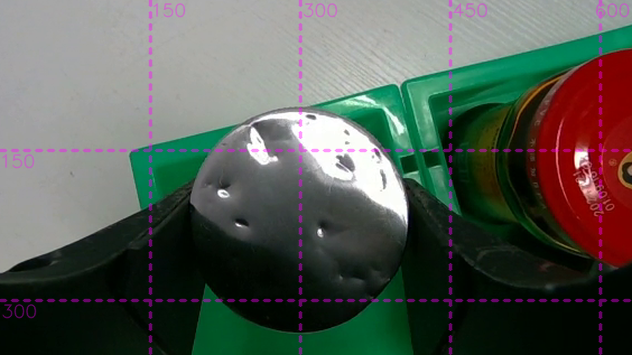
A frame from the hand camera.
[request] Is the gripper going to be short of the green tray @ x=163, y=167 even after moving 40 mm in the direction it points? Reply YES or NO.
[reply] NO
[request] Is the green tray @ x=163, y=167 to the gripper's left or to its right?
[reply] Left, judging by the image.
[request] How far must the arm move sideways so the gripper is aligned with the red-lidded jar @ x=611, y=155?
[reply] Maybe 88 mm right.
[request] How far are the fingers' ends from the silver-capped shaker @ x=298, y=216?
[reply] roughly 39 mm
